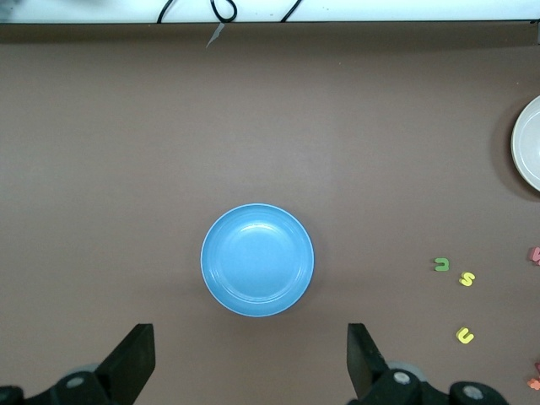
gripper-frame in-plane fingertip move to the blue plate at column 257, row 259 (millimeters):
17 to the left; 70 down
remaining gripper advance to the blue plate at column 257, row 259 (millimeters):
417
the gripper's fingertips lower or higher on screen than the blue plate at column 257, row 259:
lower
